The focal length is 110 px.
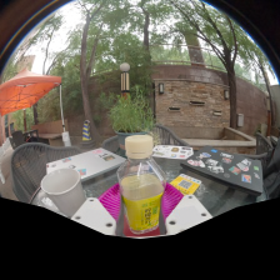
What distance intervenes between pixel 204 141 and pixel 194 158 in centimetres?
139.1

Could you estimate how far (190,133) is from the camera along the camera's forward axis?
312.0 cm

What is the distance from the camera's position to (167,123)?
10.521ft

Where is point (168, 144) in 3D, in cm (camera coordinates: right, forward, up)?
(24.8, 96.4, -4.5)

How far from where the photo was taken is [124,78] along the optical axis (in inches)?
85.27

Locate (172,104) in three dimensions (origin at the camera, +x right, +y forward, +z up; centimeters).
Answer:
(92.4, 303.0, 103.4)

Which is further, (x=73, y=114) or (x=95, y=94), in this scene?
(x=73, y=114)

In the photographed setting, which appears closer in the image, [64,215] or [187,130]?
[64,215]

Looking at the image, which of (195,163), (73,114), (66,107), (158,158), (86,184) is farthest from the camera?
(73,114)

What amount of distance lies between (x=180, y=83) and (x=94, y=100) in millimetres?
2777

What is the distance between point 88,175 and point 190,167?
0.341 meters

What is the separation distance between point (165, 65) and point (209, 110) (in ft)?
6.407

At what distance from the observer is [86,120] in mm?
2879

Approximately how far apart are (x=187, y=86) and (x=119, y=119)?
10.349 ft

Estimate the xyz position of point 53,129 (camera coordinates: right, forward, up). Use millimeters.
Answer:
(-2993, 2814, 340)

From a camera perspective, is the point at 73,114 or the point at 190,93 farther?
the point at 73,114

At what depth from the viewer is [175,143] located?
848mm

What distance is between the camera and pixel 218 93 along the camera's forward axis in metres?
2.568

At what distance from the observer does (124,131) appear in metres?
0.461

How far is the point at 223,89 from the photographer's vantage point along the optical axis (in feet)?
8.126

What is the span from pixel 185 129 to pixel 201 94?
1.236m

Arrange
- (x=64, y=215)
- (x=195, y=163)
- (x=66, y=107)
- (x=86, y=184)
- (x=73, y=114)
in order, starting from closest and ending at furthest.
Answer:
(x=64, y=215) < (x=86, y=184) < (x=195, y=163) < (x=66, y=107) < (x=73, y=114)

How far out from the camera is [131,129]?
44.7 cm
